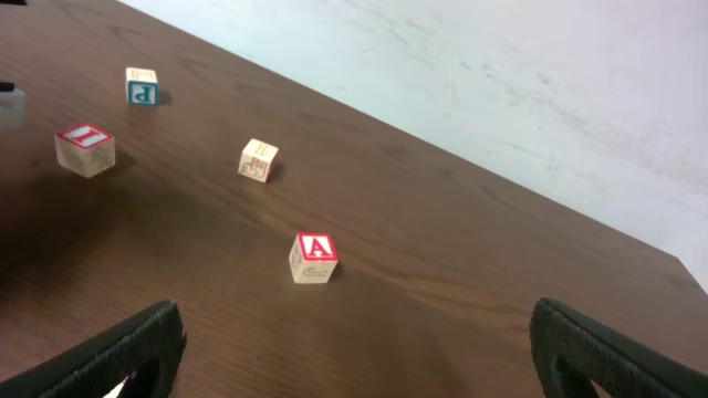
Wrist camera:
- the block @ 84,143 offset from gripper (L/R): left 216mm
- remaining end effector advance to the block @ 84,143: 205mm
